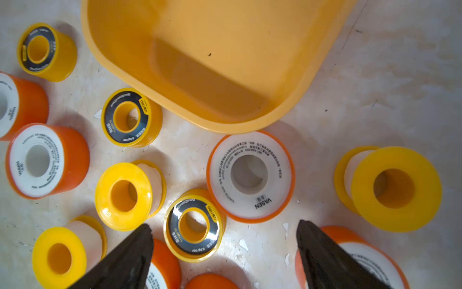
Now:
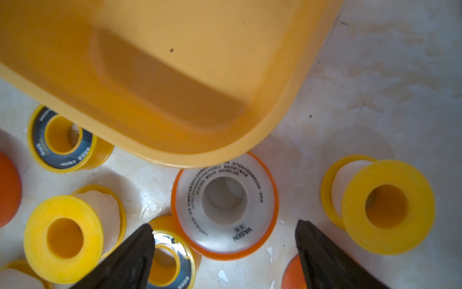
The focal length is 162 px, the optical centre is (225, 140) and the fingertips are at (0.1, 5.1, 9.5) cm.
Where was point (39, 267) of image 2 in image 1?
[104, 216]
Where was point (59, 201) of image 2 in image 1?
[122, 166]
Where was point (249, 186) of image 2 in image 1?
[270, 163]
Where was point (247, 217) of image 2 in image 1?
[267, 189]
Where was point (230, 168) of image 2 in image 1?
[255, 148]
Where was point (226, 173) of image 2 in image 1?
[251, 152]
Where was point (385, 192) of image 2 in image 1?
[394, 176]
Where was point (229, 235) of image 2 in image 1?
[252, 203]
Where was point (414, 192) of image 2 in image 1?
[420, 176]
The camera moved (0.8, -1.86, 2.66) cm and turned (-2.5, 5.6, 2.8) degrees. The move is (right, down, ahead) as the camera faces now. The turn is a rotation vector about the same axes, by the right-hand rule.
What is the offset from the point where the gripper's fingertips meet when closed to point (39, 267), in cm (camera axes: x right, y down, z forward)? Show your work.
Match in image 1: (104, 216)
Lens distortion: small
Without the rotation = (104, 216) rotated by (2.5, -5.6, -2.8) degrees = (84, 220)
Shift in y = 220 − 267 = -47 px
Pixels from centre = 220 − 140 = 80 px
Depth = (focal length × move down − pixels from centre × move ahead) / shift = (162 × (-1.86) − 80 × 2.66) / (-47) = (-301.32 − 212.8) / (-47) = -514.12 / (-47) = 10.9 cm
Right of the camera ≈ -12.6 cm
Down from the camera ≈ 8.1 cm
From the fingertips = (right, down, depth) − fingertips = (-12.6, 8.1, 10.9) − (0.1, 5.1, 9.5) = (-12.7, 3.0, 1.4) cm
Would closing now pinch that exact spot? no
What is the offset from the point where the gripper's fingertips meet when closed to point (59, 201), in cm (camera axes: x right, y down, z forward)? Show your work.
Match in image 1: (122, 166)
Lens distortion: small
Without the rotation = (122, 166) rotated by (2.5, -5.6, -2.8) degrees = (100, 166)
Shift in x = 100 − 59 = 41 px
Pixels from centre = 100 − 225 = -125 px
Depth = (focal length × move right − pixels from centre × move ahead) / shift = (162 × 0.8 − (-125) × 2.66) / 41 = (129.6 − (-332.5)) / 41 = 462.1 / 41 = 11.3 cm
Right of the camera ≈ -11.6 cm
Down from the camera ≈ 4.0 cm
From the fingertips = (right, down, depth) − fingertips = (-11.6, 4.0, 11.3) − (0.1, 5.1, 9.5) = (-11.7, -1.1, 1.8) cm
Would closing now pinch that exact spot? no
